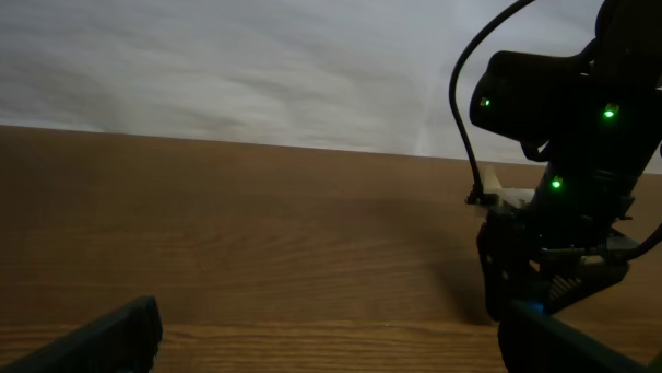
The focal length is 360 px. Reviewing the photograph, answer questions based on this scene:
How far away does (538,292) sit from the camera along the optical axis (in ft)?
0.91

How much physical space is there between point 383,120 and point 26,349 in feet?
1.82

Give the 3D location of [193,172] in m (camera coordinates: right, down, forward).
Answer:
(-0.199, -0.021, 0.511)

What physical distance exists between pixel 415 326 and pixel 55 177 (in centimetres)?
47.3

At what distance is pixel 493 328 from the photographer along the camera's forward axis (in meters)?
0.33

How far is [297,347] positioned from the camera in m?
0.28

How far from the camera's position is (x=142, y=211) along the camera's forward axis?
0.41 meters

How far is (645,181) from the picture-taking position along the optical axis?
2.400 ft

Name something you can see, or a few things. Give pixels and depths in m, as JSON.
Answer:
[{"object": "plain white wall", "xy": [203, 58], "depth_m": 0.553}]

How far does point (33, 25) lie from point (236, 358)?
1.820 feet

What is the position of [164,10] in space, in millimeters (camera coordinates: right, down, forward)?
(-244, -257, 513)

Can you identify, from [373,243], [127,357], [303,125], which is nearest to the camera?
[127,357]

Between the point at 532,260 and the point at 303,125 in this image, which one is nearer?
the point at 532,260

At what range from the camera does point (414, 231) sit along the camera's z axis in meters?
0.46

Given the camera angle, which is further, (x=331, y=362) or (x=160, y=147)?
(x=160, y=147)

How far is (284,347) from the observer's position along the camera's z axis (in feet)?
0.93

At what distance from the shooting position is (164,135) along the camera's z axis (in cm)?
60.6

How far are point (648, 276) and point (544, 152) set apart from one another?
12.53 inches
